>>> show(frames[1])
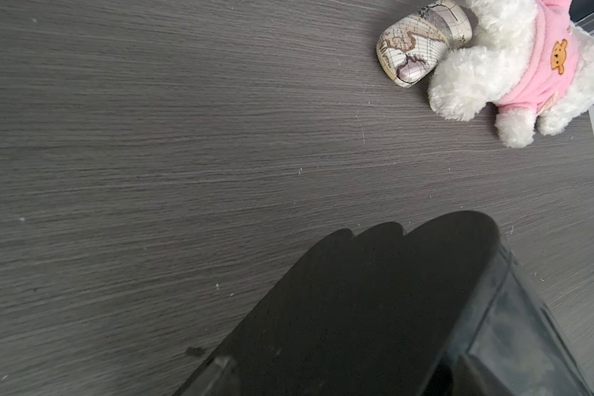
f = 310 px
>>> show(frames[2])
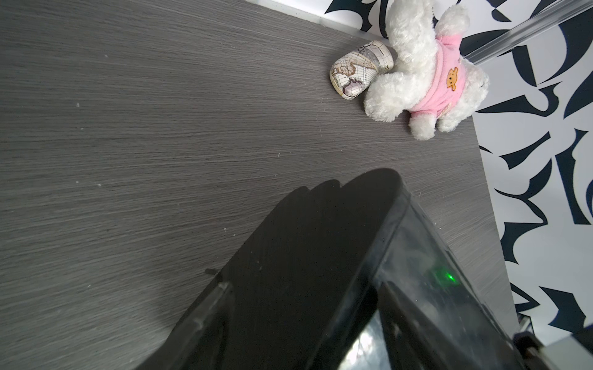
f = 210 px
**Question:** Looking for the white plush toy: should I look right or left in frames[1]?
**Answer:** right

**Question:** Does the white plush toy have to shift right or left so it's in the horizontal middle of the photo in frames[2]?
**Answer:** left

